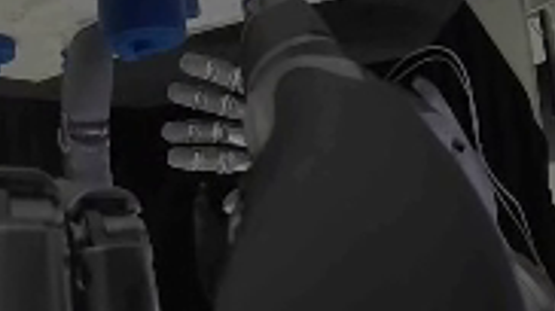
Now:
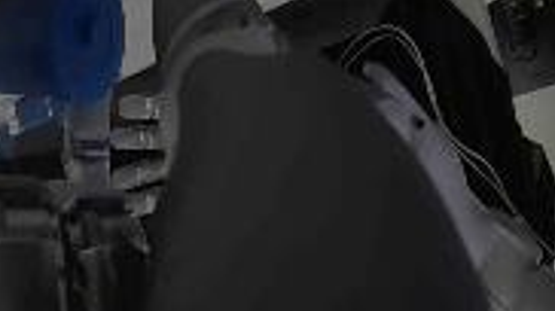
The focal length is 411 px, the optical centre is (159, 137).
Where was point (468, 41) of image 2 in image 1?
[511, 96]
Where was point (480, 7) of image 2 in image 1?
[528, 65]
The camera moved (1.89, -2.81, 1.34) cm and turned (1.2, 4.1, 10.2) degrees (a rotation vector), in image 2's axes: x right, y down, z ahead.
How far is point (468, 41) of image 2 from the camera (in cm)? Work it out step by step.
Same point in image 1: (511, 96)
Lens distortion: too large to triangulate
Estimated depth ≈ 112.2 cm
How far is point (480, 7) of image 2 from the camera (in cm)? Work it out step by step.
Same point in image 1: (528, 65)
Lens distortion: too large to triangulate
Estimated depth ≈ 114.9 cm
